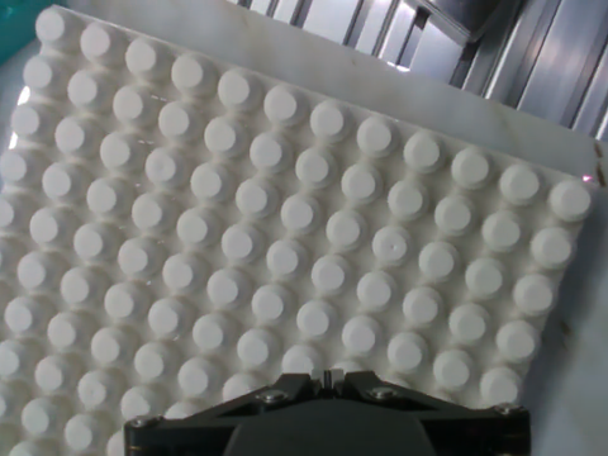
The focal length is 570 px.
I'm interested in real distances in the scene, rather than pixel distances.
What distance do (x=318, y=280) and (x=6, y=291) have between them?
0.710ft

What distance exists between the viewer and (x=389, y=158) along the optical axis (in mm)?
364

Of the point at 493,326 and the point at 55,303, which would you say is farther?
the point at 55,303

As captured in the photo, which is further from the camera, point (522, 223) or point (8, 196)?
point (8, 196)

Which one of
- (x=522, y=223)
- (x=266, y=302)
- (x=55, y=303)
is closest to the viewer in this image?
(x=522, y=223)

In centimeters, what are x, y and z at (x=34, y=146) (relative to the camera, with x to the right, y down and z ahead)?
(-18.1, -5.5, 40.0)

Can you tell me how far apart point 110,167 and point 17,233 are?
0.082m

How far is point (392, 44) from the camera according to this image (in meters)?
0.396

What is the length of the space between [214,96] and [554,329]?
11.05 inches

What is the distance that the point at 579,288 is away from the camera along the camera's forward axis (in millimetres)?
386

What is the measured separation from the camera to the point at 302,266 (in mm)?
377

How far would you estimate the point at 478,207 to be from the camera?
358 millimetres

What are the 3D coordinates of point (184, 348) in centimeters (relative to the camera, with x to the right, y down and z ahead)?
(-8.1, 8.2, 39.7)

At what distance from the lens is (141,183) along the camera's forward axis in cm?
39.3

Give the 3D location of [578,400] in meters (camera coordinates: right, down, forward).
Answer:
(0.191, 0.121, 0.391)

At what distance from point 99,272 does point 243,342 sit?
109mm

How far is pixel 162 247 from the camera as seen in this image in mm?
394

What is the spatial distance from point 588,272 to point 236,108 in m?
0.263

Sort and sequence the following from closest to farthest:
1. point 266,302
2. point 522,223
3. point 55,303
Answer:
point 522,223
point 266,302
point 55,303

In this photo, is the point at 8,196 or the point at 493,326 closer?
the point at 493,326

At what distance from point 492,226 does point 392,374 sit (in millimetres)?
117

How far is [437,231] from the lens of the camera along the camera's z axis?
36.4 cm

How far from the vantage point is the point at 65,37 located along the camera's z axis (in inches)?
15.09
